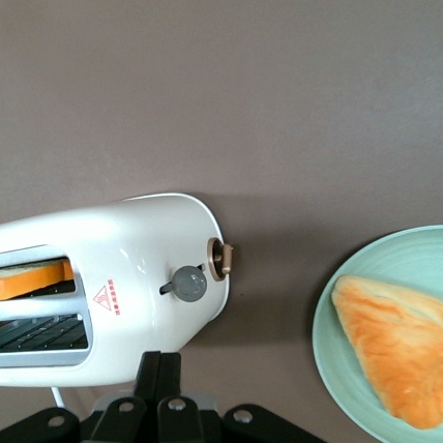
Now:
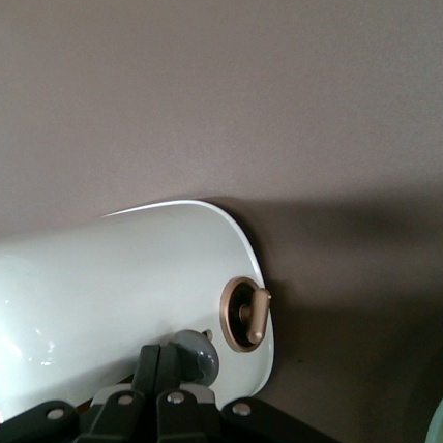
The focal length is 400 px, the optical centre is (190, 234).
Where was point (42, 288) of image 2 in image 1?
[133, 228]
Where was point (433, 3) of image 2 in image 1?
[314, 95]
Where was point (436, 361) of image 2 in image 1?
[317, 281]
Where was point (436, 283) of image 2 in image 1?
[317, 238]
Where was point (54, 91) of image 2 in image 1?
[52, 111]
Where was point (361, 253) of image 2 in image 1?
[279, 224]
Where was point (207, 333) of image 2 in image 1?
[201, 267]
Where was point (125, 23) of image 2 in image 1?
[123, 72]
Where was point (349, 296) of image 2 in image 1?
[272, 249]
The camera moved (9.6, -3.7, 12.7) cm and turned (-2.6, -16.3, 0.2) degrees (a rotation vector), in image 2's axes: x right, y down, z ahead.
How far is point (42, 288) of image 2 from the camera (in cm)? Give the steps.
Same point in image 1: (133, 228)
Lens distortion: small
Without the rotation = (133, 228) rotated by (2.6, 16.3, -0.2) degrees = (248, 210)
Parallax in x = 248 - 42 = 206 px
Pixels from centre = 248 - 190 = 58 px
Depth = (focal length × move right - pixels from centre × move ahead) / parallax = (400 × 9.6 - 58 × 12.7) / 206 = (3840 - 736.6) / 206 = 3103.4 / 206 = 15.1 cm
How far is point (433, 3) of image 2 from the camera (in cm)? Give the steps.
Same point in image 1: (314, 95)
Lens distortion: small
Without the rotation = (314, 95) rotated by (2.6, 16.3, -0.2) degrees = (458, 51)
Parallax in y = 51 - 3 = 48 px
Pixels from centre = 51 - 234 = -183 px
Depth = (focal length × move down - pixels from centre × move ahead) / parallax = (400 × (-3.7) - (-183) × 12.7) / 48 = (-1480 - (-2324.1)) / 48 = 844.1 / 48 = 17.6 cm
